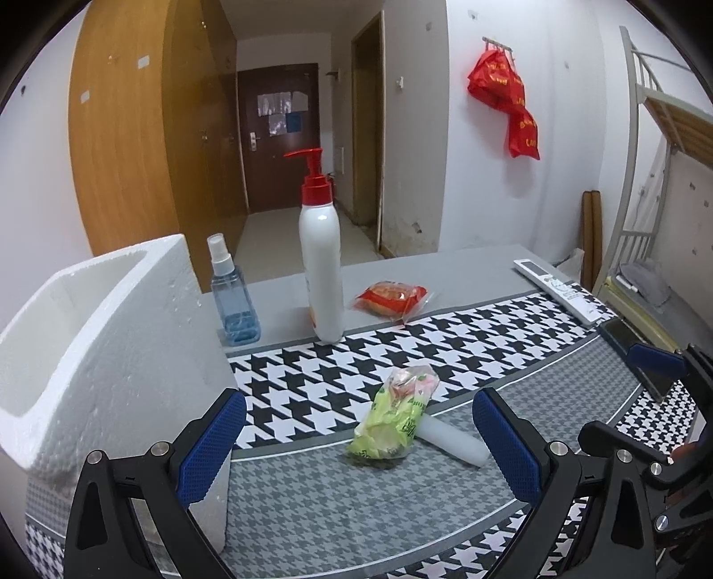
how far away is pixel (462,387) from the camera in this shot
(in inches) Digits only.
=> 9.7
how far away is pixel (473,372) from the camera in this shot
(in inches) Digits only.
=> 10.2
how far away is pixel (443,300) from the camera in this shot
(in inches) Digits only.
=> 14.3
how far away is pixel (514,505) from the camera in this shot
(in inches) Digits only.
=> 5.7
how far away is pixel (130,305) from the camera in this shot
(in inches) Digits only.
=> 3.7
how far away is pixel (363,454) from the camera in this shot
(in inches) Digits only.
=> 7.0
